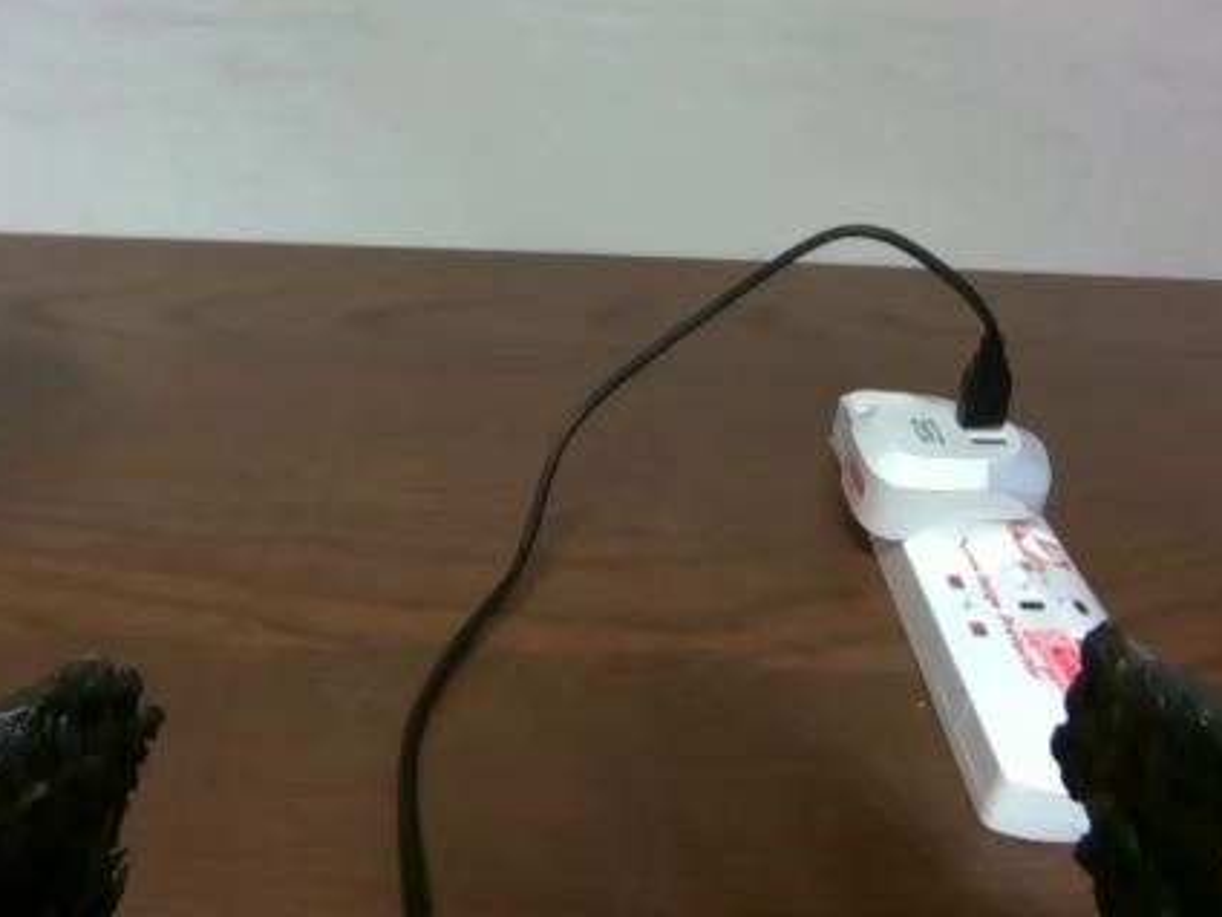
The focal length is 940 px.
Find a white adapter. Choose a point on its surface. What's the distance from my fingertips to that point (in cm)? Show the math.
Where the fingertips would meet: at (574, 737), depth: about 9.5 cm
White adapter: at (946, 485), depth: about 32.9 cm
Forward = object depth - fingertip depth = 32.9 - 9.5 = 23.4 cm
Right of the fingertips: about 13.1 cm
Down from the fingertips: about -0.2 cm
Total distance = sqrt(forward^2 + right^2 + down^2) = sqrt(23.4^2 + 13.1^2 + (-0.2)^2) = 26.8 cm
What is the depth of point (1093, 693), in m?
0.088
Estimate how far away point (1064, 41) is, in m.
0.550
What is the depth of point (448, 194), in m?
0.604
